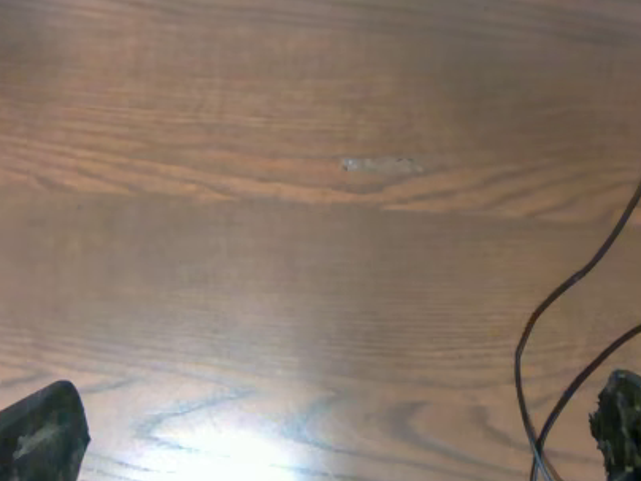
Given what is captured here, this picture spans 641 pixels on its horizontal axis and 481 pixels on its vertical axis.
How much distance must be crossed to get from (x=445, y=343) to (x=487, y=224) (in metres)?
0.123

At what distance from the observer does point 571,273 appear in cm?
49.2

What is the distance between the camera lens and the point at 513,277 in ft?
1.620

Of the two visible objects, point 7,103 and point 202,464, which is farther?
point 7,103

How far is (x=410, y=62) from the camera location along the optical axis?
0.534 m

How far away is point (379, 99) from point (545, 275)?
240mm

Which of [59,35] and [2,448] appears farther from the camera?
[59,35]

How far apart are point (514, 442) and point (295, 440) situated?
201 millimetres

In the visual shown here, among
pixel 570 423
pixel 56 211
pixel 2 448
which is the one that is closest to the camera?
pixel 2 448

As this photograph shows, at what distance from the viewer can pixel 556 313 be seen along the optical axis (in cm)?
48.6

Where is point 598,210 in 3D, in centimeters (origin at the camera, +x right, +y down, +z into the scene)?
(27.5, -3.0, 50.1)

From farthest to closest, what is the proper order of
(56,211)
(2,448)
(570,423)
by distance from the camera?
(56,211), (570,423), (2,448)

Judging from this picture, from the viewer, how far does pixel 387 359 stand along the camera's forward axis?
485mm

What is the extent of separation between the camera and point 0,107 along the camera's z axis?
54.1cm

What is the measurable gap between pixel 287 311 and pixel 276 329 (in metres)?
0.020

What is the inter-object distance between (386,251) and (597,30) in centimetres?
32.6

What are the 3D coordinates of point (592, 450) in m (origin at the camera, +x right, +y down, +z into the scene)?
(0.249, 0.192, 0.465)

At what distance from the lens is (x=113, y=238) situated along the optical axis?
0.513 meters

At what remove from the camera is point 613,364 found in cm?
47.7

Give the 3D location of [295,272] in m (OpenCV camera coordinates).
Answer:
(-0.024, 0.031, 0.502)

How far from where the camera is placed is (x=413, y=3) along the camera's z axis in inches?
21.46

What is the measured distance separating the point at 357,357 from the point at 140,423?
0.699 ft

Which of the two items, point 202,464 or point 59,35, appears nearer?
point 202,464
